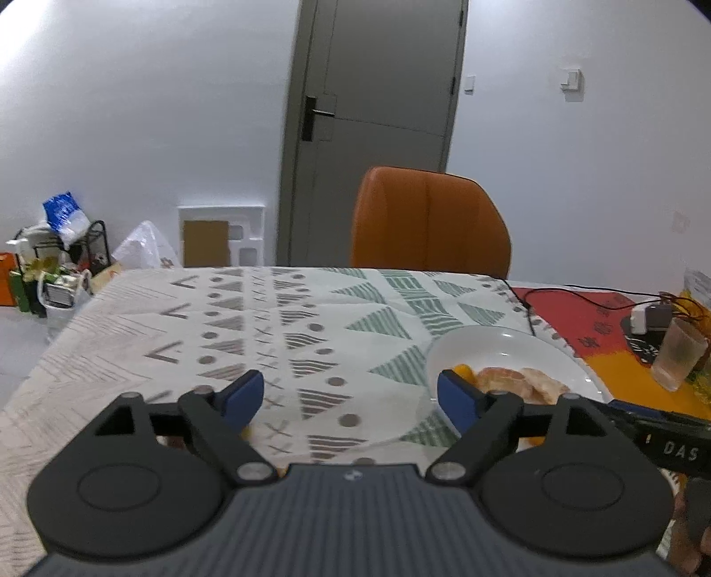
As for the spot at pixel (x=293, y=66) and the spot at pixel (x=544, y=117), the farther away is the spot at pixel (x=293, y=66).
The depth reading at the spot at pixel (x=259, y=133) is 1.4 metres.
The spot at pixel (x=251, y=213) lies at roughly 1.6 metres from the camera.
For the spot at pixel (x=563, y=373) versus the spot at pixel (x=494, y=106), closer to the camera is the spot at pixel (x=563, y=373).
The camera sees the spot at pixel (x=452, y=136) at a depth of 1.6 metres.
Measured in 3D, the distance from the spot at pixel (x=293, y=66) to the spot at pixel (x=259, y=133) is 0.4 metres.
